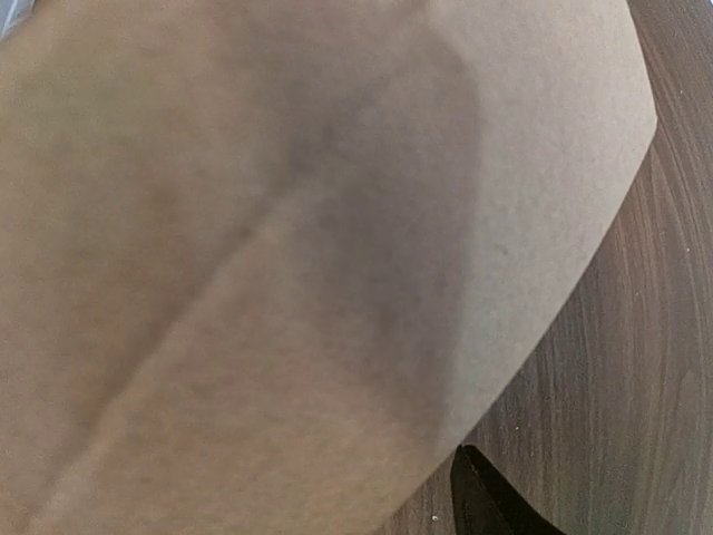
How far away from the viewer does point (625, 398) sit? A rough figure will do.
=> Roughly 8 inches.
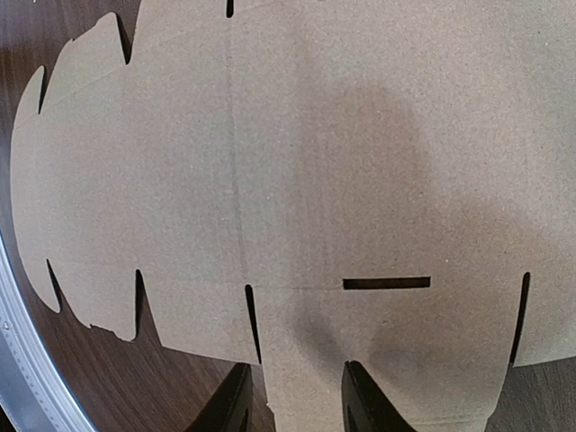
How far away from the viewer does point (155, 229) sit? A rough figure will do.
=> Roughly 5 inches.
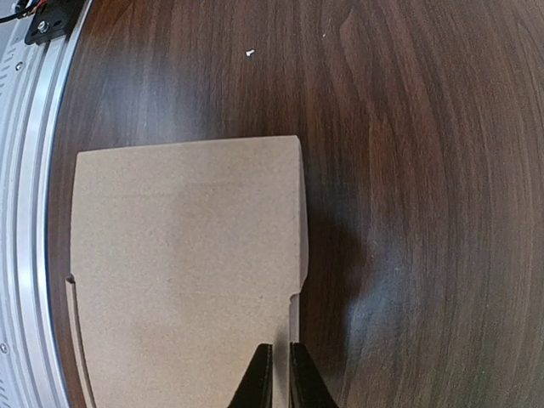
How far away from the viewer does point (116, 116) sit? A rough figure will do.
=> Roughly 7 inches.
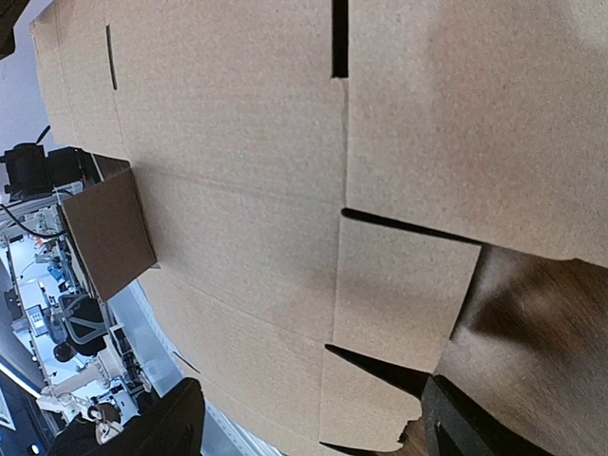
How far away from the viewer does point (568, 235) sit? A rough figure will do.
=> Roughly 3 inches.
